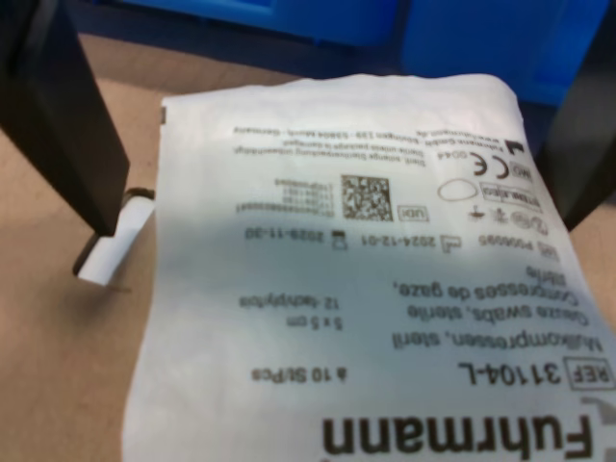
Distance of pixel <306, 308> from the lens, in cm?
Around 8.7 cm.
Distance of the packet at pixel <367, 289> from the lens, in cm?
Around 9.0 cm.
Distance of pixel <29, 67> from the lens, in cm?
Around 8.1 cm.
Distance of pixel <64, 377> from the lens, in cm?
Around 10.0 cm.
